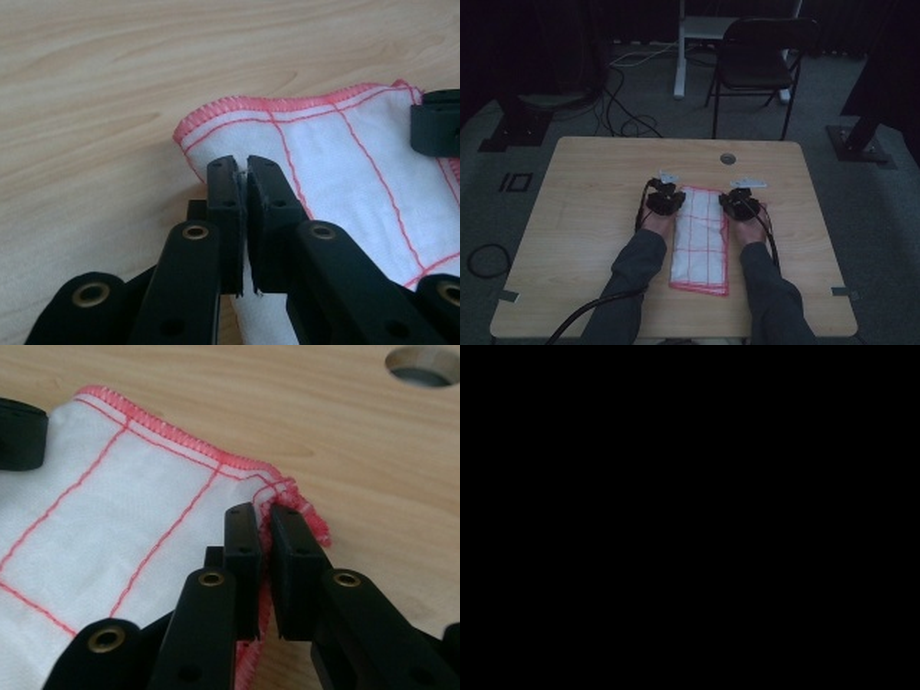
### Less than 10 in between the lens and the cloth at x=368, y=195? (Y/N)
Y

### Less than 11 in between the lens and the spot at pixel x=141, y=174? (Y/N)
Y

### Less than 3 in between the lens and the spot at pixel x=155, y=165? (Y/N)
N

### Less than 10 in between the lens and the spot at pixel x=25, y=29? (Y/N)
Y

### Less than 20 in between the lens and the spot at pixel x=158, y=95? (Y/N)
Y

